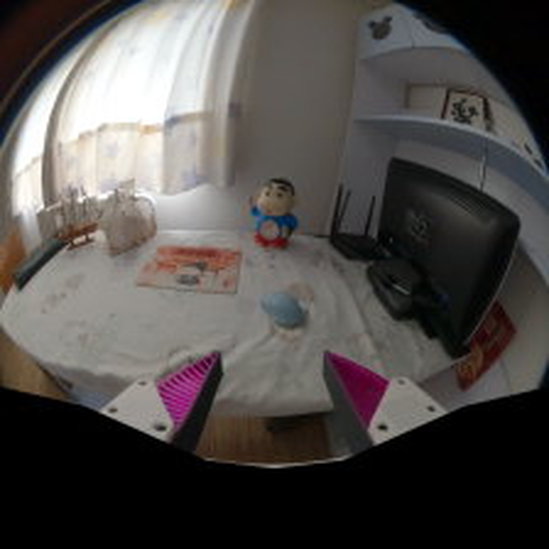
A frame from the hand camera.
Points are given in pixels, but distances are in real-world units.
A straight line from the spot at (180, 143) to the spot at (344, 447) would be 137 centimetres long.
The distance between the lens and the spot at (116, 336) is 31 centimetres.
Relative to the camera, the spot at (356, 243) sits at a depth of 73 centimetres.
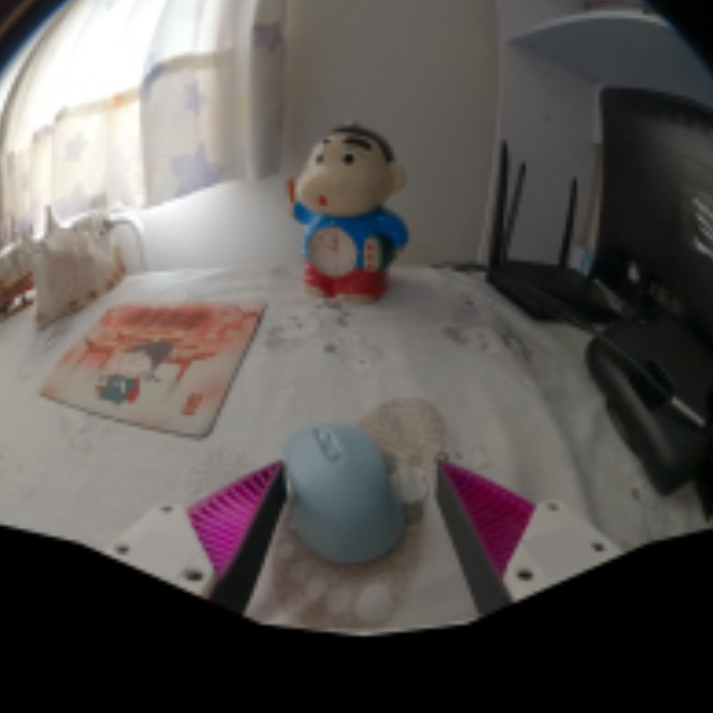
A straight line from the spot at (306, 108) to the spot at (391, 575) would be 75 centimetres long.
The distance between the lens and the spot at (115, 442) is 20 centimetres.
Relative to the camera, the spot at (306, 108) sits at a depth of 52 centimetres.
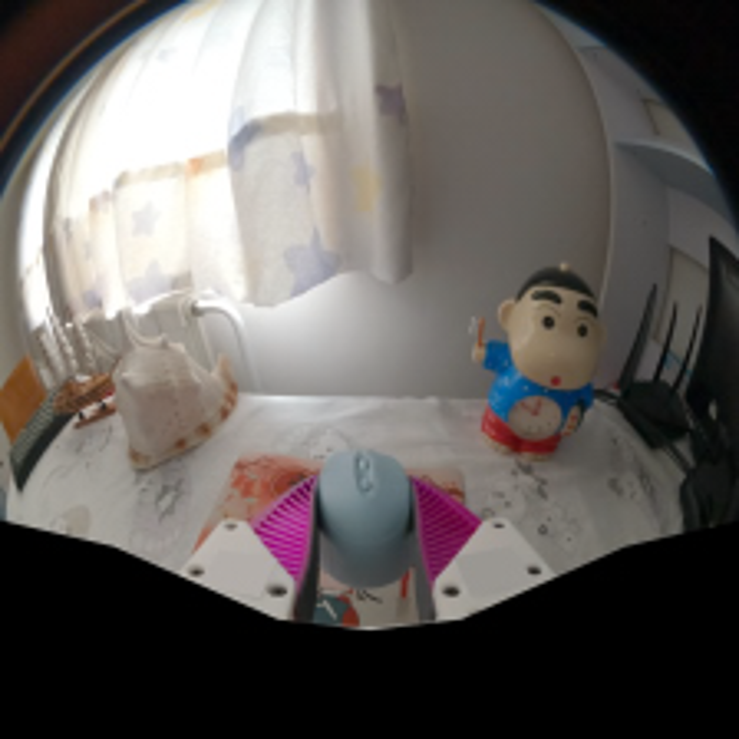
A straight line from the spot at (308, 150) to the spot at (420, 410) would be 46 centimetres long.
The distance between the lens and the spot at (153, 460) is 28 centimetres.
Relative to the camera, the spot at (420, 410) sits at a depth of 39 centimetres.
